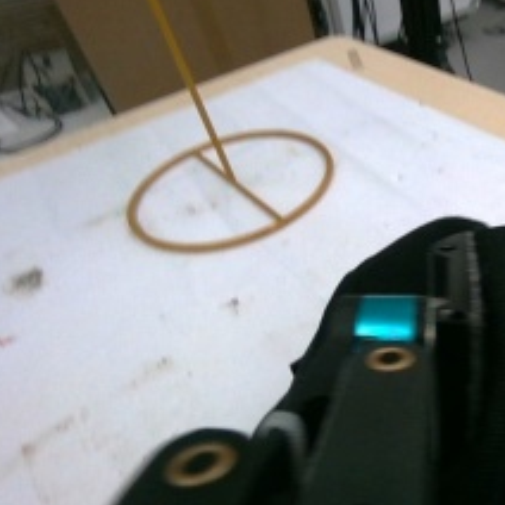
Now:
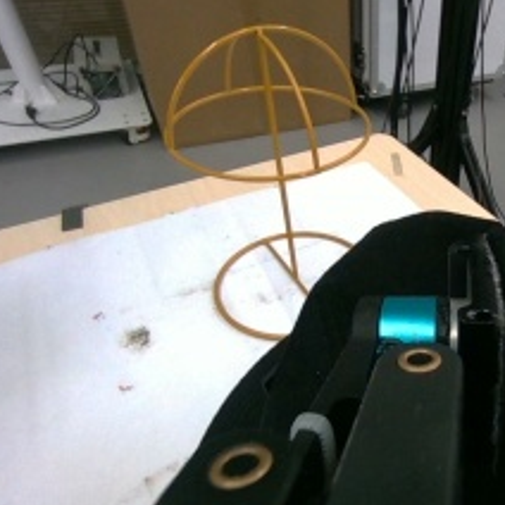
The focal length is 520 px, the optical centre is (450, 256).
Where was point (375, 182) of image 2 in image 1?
[330, 75]
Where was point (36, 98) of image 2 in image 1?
out of view
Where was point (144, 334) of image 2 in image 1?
[34, 276]
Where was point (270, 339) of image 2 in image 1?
[201, 251]
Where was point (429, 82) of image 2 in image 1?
[396, 28]
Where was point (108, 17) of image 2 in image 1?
[54, 30]
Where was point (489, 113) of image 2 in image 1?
[470, 51]
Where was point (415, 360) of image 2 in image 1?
on the gripper
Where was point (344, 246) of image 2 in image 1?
[293, 139]
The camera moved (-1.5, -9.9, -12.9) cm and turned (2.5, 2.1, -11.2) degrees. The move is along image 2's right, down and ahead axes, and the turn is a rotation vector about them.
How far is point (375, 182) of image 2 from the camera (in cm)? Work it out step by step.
In image 1: (330, 75)
Lens distortion: small
Corrected for the turn = (330, 75) rotated by (-2.5, -2.1, 11.2) degrees = (347, 77)
Parallax in y = 77 − 182 = -105 px
Pixels from centre = 77 − 256 = -179 px
Depth = (focal length × move down − pixels from centre × move ahead) ÷ parallax = (520 × (-9.9) − (-179) × (-12.9)) ÷ (-105) = (-5148 − 2309.1) ÷ (-105) = -7457.1 ÷ (-105) = 71.0 cm
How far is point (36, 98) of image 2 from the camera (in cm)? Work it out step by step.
In image 1: out of view, so can't triangulate
Depth by eye ≈ 189.0 cm
